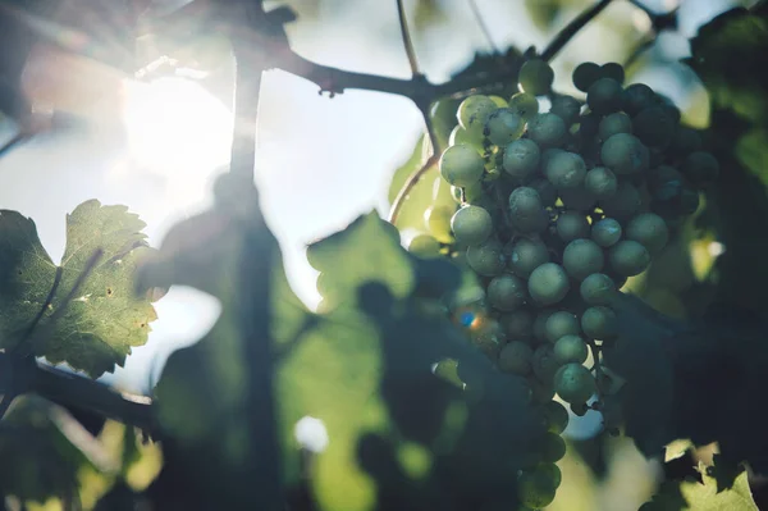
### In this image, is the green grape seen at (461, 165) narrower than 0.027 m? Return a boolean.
True

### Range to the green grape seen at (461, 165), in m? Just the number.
0.292

